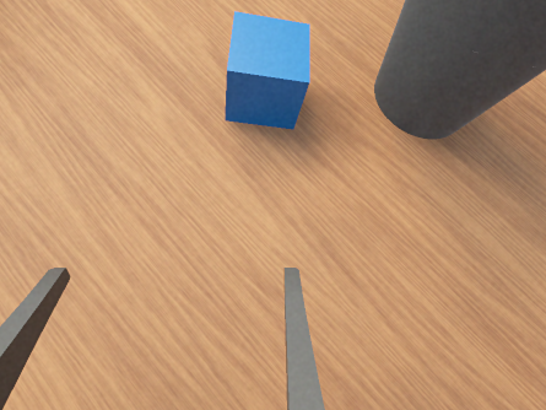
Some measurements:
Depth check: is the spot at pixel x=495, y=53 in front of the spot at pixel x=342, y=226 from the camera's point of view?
Yep.
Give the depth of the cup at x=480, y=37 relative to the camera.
That's 148 millimeters.
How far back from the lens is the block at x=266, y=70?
Estimated at 176 millimeters.
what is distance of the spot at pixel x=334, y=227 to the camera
Somewhere near 194 millimeters.
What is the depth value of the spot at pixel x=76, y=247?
171 millimeters, roughly.
